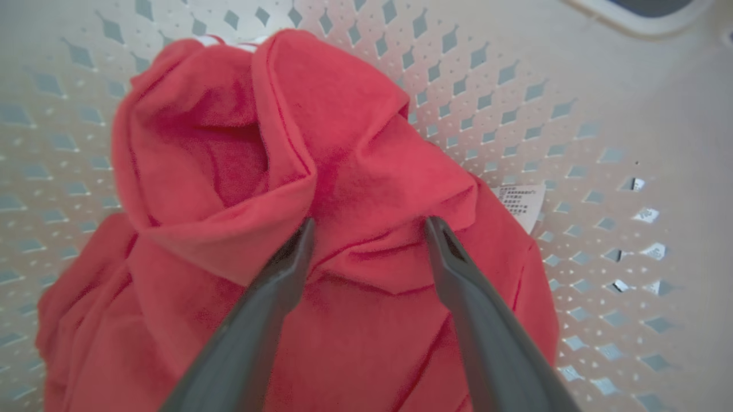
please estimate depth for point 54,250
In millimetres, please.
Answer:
154
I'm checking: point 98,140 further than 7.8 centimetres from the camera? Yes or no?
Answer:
Yes.
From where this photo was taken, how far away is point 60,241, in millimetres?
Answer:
156
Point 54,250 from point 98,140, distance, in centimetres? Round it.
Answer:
7
